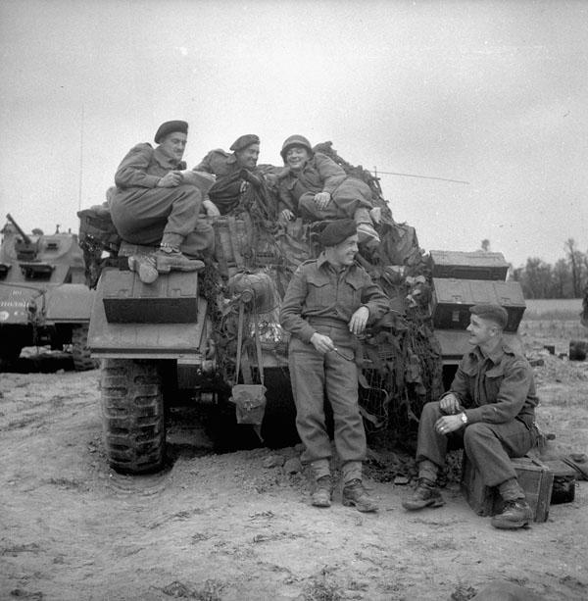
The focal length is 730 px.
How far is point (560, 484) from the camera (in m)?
4.46
